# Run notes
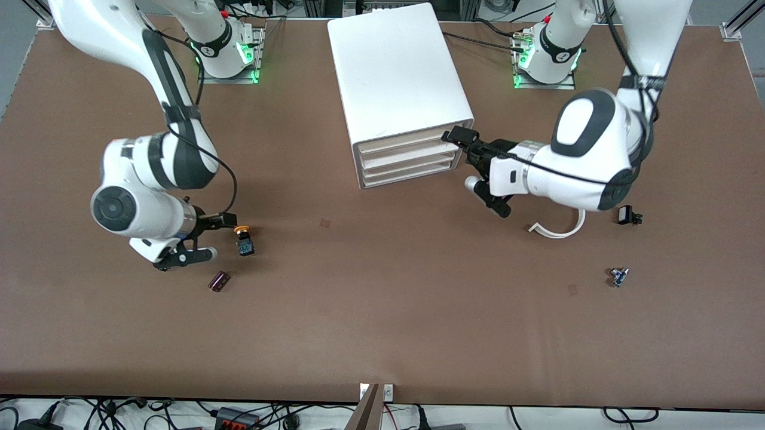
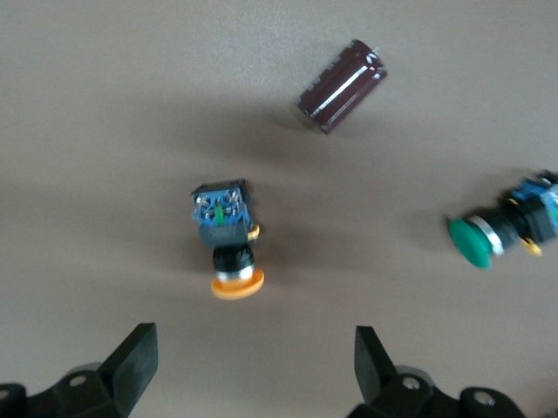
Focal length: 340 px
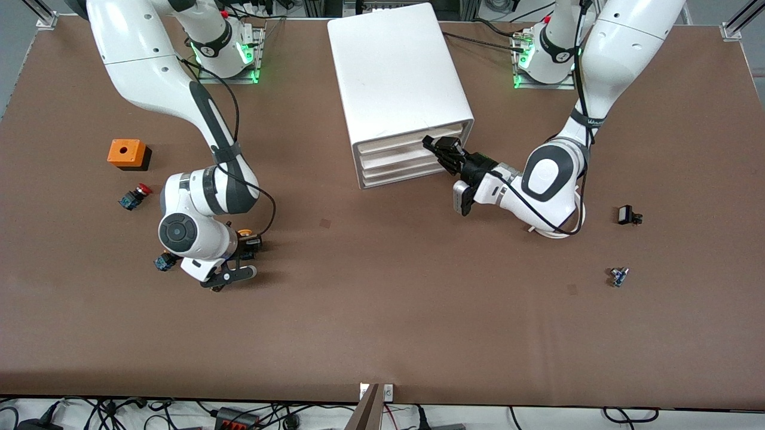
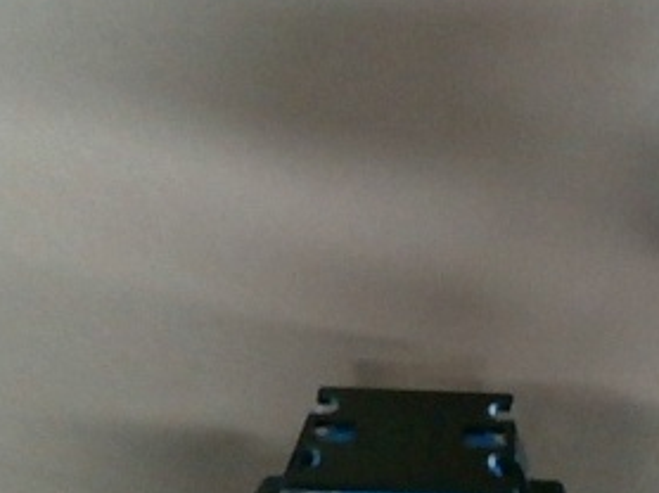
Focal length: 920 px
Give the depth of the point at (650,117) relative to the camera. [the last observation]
It's about 145 mm away.
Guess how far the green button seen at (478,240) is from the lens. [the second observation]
Depth: 227 mm.
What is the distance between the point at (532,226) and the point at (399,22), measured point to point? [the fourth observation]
41 mm or so.
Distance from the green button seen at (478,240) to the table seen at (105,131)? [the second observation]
~267 mm
